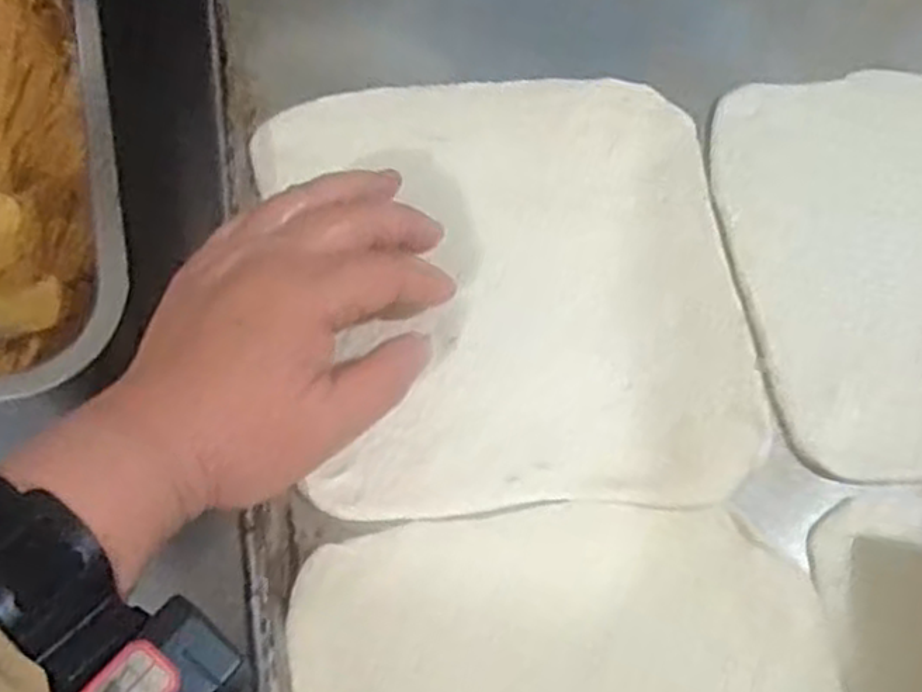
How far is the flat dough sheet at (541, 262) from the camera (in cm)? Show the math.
Endpoints: (254, 183), (707, 183)
Physical span: about 18.3 cm
Span in the image = 707 - 254 = 453 px
Focal length: about 970 px
Distance = focal length * physical span / span in the image = 970 * 18.3 / 453 = 39.2 cm
